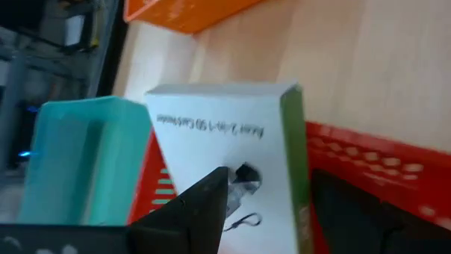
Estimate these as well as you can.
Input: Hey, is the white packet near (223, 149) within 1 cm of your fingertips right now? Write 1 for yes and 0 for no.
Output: 0
